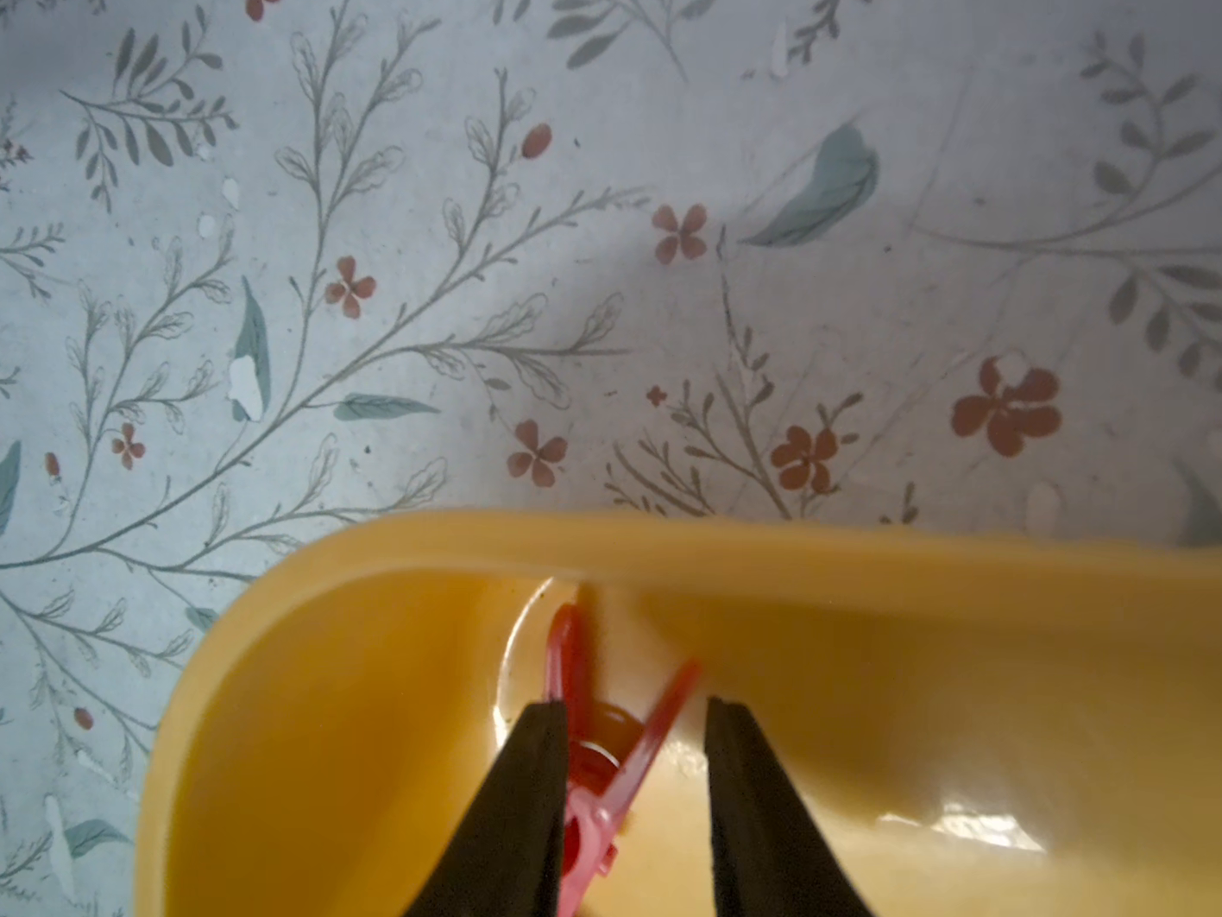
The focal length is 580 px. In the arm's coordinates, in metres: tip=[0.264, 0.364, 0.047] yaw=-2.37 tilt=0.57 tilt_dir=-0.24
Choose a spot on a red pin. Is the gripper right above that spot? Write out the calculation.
Red pin: at (601, 808)
Spot straight below the gripper: (675, 676)
Gap right in the picture ≈ -0.014 m
Gap up in the picture ≈ -0.024 m
Picture right, in the arm's axes = (cos(yaw), sin(yaw)) = (cos(-2.37), sin(-2.37)) = (-0.717, -0.697)
Picture up, in the arm's axes = (-sin(yaw), cos(yaw)) = (0.697, -0.717)
Move = gap right * picture right + gap up * picture up = -0.014 * (-0.717, -0.697) + (-0.024) * (0.697, -0.717) = (-0.007, 0.027) m
Goal = tip + move = (0.264, 0.364) + (-0.007, 0.027) = (0.257, 0.391) m
Length of the move = sqrt((-0.007)^2 + 0.027^2) = 0.028 m
Lined up (within 0.02 m)? 0.028 >= 0.02, so no
